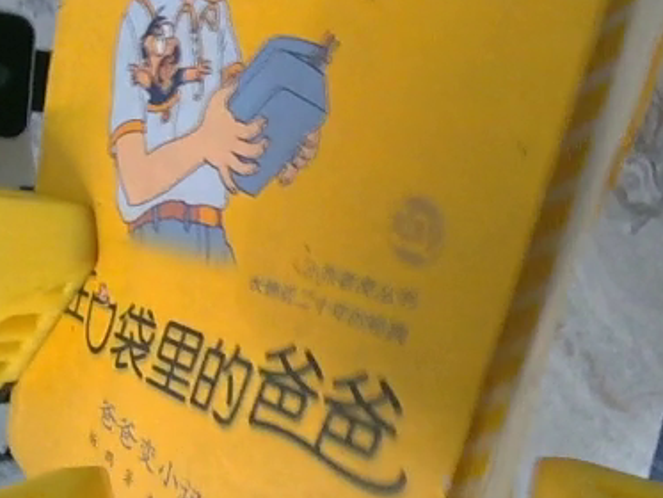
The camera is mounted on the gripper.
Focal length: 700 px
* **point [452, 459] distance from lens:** 3.3 inches
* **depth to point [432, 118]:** 3.3 inches
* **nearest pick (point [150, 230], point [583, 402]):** point [150, 230]
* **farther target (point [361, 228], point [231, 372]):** point [231, 372]
